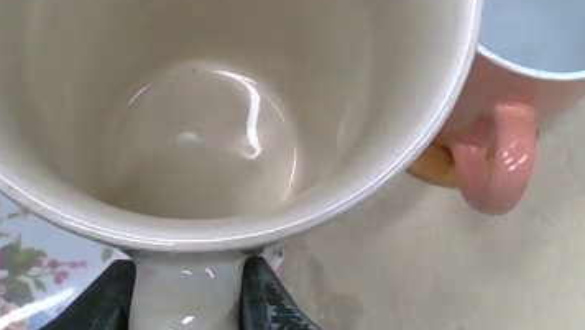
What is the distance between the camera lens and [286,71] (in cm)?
17.7

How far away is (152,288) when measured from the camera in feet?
0.378

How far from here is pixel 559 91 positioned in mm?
268

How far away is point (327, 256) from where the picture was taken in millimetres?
339

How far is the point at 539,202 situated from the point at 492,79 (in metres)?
0.113

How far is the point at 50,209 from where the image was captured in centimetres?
9.8

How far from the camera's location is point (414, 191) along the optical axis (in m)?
0.355

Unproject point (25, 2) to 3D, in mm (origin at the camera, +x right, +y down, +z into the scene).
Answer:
(-54, -33, 137)

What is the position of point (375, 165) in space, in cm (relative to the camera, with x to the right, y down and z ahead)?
(1.2, 0.0, 10.7)

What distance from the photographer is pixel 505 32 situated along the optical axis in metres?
0.321

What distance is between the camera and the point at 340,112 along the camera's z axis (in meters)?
0.160

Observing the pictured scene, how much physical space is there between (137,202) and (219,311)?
70 mm

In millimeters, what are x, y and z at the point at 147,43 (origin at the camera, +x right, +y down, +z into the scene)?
(-37, -31, 175)

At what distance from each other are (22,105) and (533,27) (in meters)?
0.246

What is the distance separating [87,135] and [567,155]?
0.275 meters

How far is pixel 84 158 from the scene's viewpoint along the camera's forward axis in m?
0.168
